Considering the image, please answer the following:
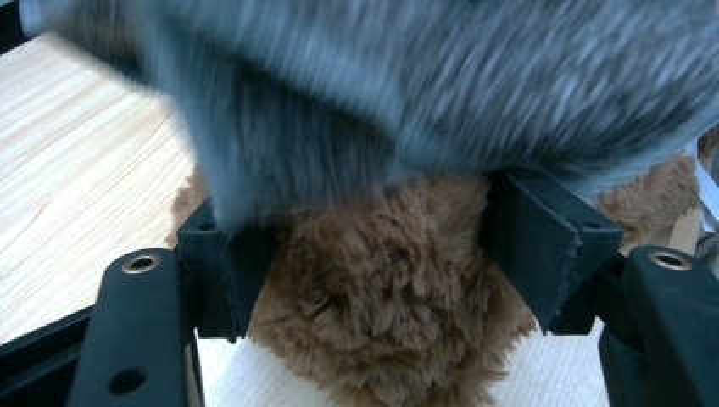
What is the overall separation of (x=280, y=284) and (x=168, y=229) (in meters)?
0.159

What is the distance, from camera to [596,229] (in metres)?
0.070

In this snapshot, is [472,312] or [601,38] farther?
[472,312]

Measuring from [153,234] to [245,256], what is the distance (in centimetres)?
17.7

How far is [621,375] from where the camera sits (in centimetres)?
6.1

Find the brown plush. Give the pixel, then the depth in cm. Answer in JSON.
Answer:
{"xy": [382, 312], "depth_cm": 10.1}

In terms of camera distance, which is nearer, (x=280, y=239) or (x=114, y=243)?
(x=280, y=239)

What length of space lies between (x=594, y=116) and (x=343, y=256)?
6.5 centimetres

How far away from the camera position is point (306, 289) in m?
0.104

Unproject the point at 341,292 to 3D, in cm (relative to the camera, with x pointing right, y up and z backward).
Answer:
(-0.5, -2.4, -10.1)

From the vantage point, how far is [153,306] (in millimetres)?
61

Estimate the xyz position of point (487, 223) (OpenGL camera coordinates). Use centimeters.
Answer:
(3.5, -0.5, -10.1)

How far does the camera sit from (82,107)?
0.316 meters

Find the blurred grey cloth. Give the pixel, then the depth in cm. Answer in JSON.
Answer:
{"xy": [424, 77], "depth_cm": 7.1}

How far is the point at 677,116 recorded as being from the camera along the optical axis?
7.7cm

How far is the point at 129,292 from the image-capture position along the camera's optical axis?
0.212 feet

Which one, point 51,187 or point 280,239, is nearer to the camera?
point 280,239

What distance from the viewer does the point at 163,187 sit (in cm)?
25.2

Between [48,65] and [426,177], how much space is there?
0.443 meters
